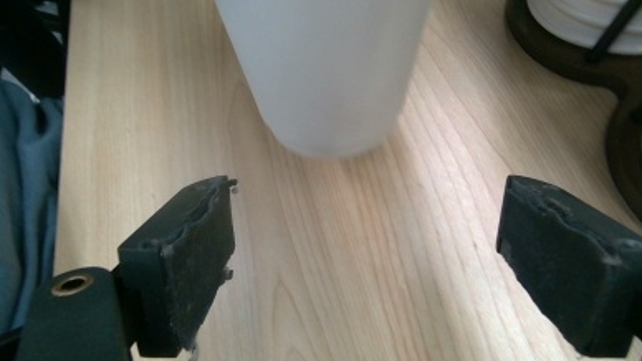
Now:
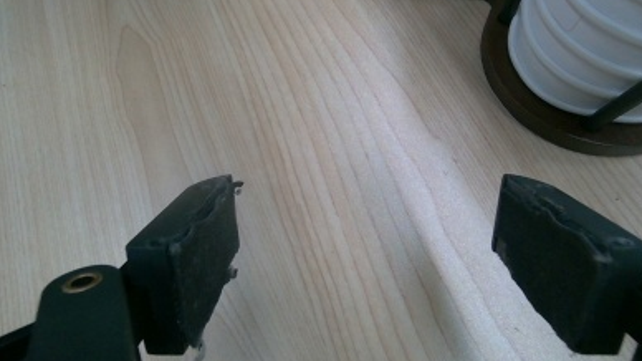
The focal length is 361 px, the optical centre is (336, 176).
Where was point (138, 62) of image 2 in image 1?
[248, 119]
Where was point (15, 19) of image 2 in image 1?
[143, 68]
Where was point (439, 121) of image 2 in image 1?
hidden
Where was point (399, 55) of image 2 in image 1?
[513, 141]
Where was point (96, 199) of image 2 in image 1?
hidden
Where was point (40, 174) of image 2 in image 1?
hidden
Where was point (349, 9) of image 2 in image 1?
[461, 86]
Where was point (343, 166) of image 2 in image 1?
[449, 254]
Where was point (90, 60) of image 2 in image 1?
[204, 113]
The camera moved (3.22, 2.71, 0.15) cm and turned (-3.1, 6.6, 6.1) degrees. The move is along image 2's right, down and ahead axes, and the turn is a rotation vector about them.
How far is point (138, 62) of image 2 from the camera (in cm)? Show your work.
In image 1: (248, 119)
Lens distortion: small
Corrected for the turn = (248, 119) rotated by (3.1, -6.6, -6.1) degrees = (194, 109)
Parallax in x = 194 - 138 = 56 px
Pixels from centre = 194 - 336 = -142 px
Depth = (focal length * move right - pixels from centre * move ahead) / parallax = (361 * 3.22 - (-142) * 0.15) / 56 = (1162.42 - (-21.3)) / 56 = 1183.72 / 56 = 21.1 cm
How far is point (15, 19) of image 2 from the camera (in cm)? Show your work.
In image 1: (143, 68)
Lens distortion: small
Corrected for the turn = (143, 68) rotated by (3.1, -6.6, -6.1) degrees = (69, 63)
Parallax in x = 69 - 15 = 54 px
Pixels from centre = 69 - 336 = -267 px
Depth = (focal length * move right - pixels from centre * move ahead) / parallax = (361 * 3.22 - (-267) * 0.15) / 54 = (1162.42 - (-40.05)) / 54 = 1202.47 / 54 = 22.3 cm
